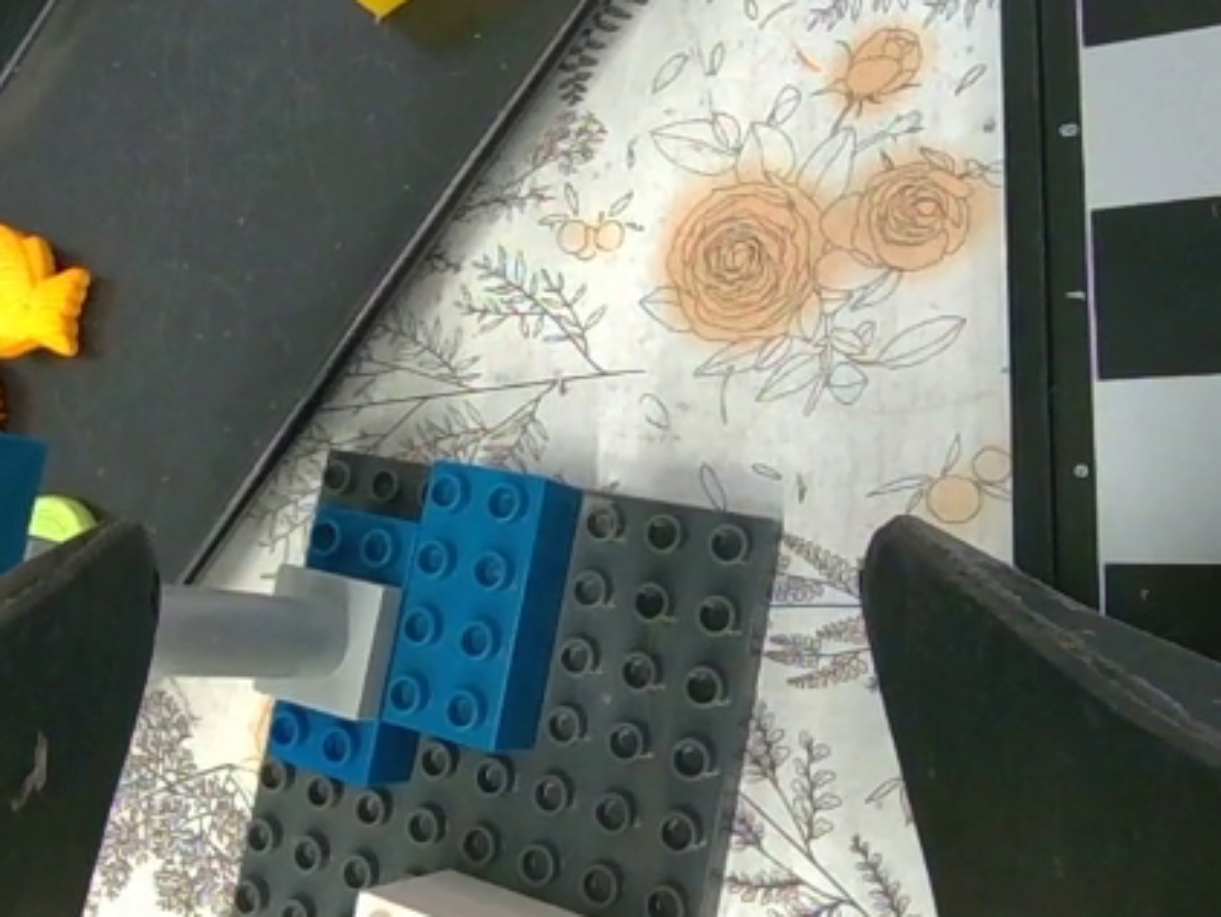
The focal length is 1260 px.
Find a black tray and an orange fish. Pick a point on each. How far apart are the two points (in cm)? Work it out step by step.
Black tray: pixel (166, 105), depth ≈ 41.9 cm
Orange fish: pixel (21, 305), depth ≈ 41.2 cm
Difference in the image plane ≈ 8.2 cm
Depth difference = 41.9 - 41.2 = 0.7 cm
Straight-line distance = √(difference in the image plane² + depth difference²) = √(8.2² + 0.7²) = 8.2 cm
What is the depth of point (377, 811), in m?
0.312
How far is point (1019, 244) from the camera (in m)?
0.258
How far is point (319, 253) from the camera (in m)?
0.372
